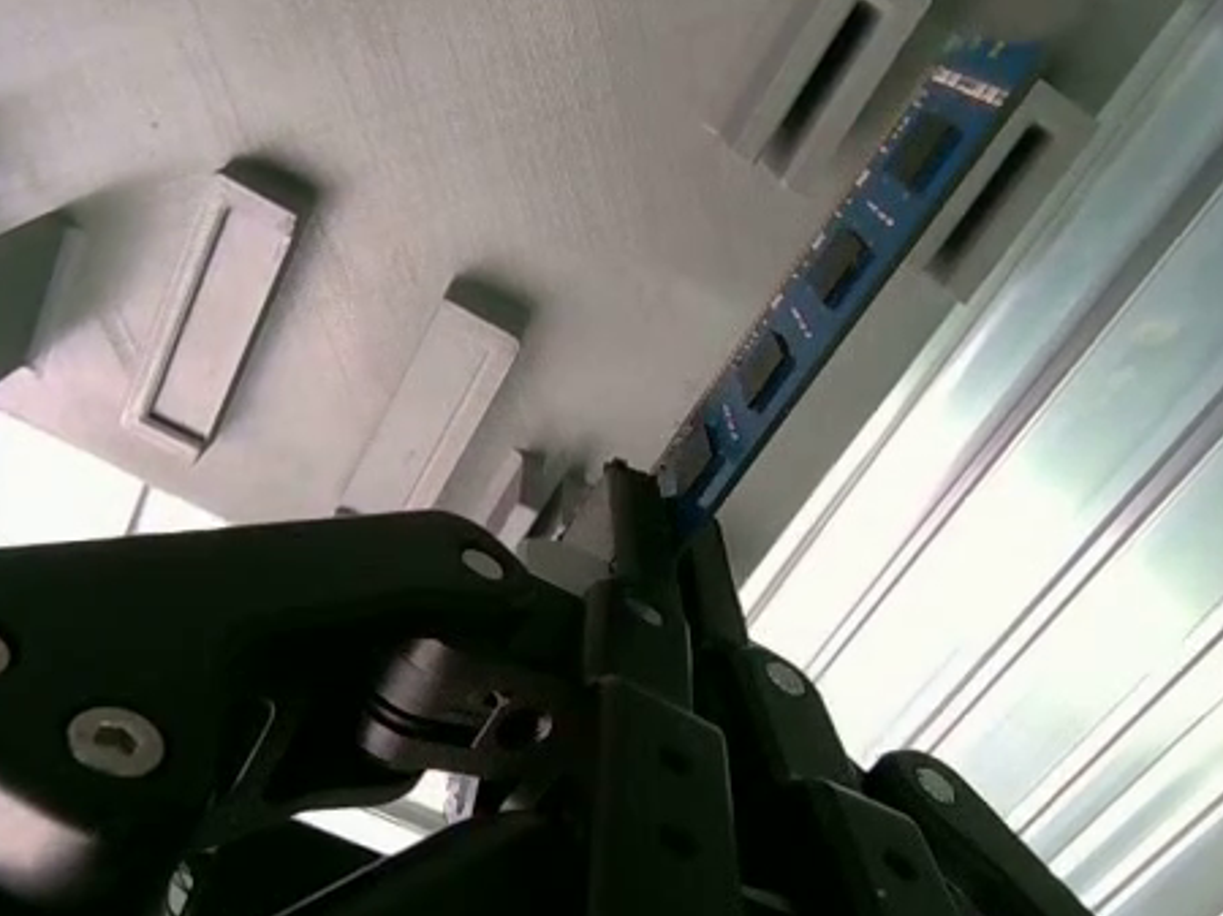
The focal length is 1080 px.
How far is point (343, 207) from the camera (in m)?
0.209
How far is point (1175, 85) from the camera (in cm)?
19.8
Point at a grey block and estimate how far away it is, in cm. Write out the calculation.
Position in the image: (243, 232)
Endpoints: (168, 291), (260, 326)
Size in pixels = √((260 − 168)² + (326 − 291)²) = 98 px
Real size ≈ 1.8 cm
Depth = focal length × real size / size in pixels = 1080 × 1.8 / 98 = 19.8 cm
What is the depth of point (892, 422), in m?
0.235
